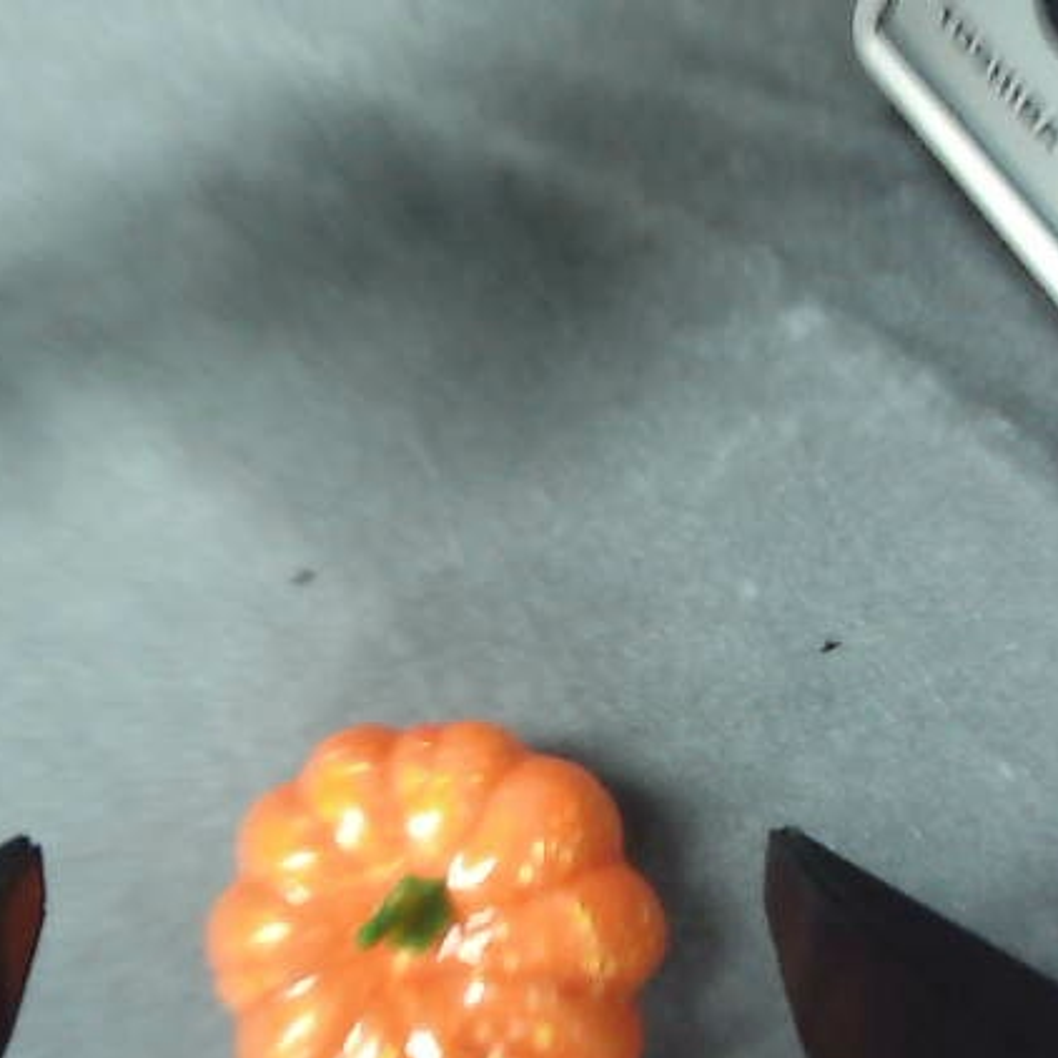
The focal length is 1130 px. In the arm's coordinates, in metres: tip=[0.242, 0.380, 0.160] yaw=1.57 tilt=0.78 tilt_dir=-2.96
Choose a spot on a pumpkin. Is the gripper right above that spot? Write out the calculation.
Pumpkin: at (439, 981)
Where the gripper would land: (483, 943)
Offset right in the image ≈ -0.007 m
Offset up in the image ≈ -0.006 m
Image right, in the arm's axes = (cos(yaw), sin(yaw)) = (cos(1.57), sin(1.57)) = (0.001, 1.000)
Image up, in the arm's axes = (-sin(yaw), cos(yaw)) = (-1.000, 0.001)
Move = offset right · image right + offset up · image up = -0.007 · (0.001, 1.000) + (-0.006) · (-1.000, 0.001) = (0.006, -0.007) m
New position = tip + move = (0.242, 0.380) + (0.006, -0.007) = (0.248, 0.373) m
Length of the move = √(0.006² + (-0.007)²) = 0.009 m
Lined up (within 0.02 m)? 0.009 < 0.02, so yes
